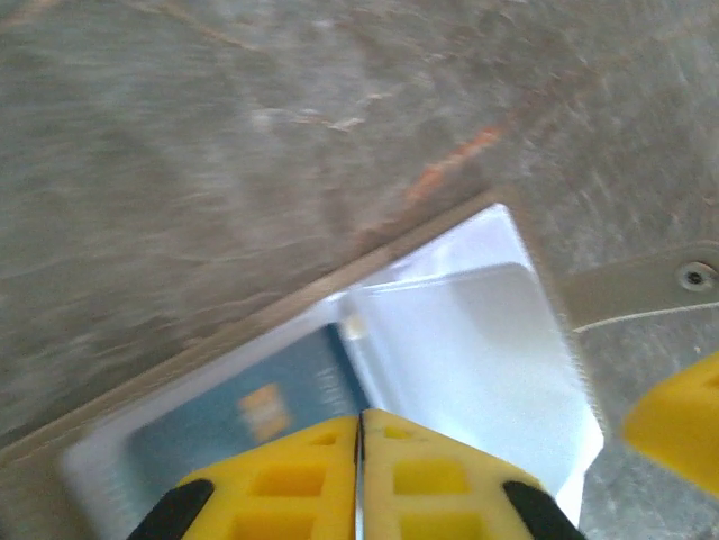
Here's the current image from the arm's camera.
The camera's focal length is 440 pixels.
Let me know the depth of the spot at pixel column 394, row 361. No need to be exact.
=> 12 centimetres
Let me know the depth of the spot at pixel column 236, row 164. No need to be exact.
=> 11 centimetres
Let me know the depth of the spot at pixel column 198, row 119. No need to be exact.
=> 11 centimetres
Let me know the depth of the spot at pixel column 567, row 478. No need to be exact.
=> 15 centimetres
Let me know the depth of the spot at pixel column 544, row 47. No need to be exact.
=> 18 centimetres
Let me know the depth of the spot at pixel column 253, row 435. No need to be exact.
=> 11 centimetres
